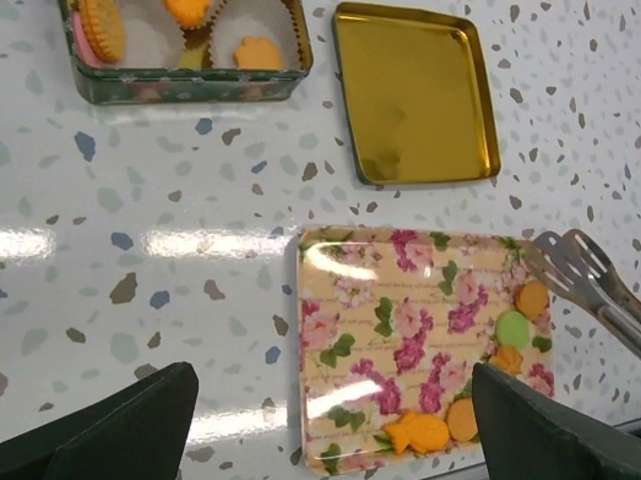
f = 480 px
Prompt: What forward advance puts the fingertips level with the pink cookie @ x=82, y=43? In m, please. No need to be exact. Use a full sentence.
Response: Counting only the direction the gripper points, the pink cookie @ x=82, y=43 is ahead of the jaw tips by 0.25 m.

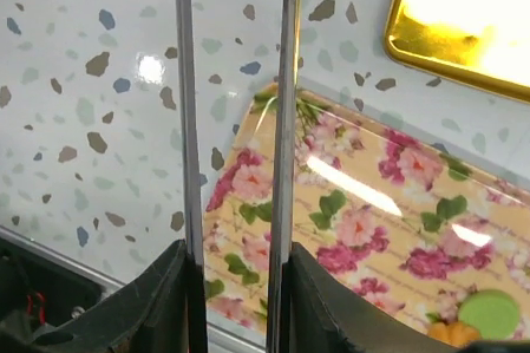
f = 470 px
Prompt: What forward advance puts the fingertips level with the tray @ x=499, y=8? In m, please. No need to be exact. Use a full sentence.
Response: Counting only the direction the gripper points, the tray @ x=499, y=8 is ahead of the jaw tips by 0.20 m.

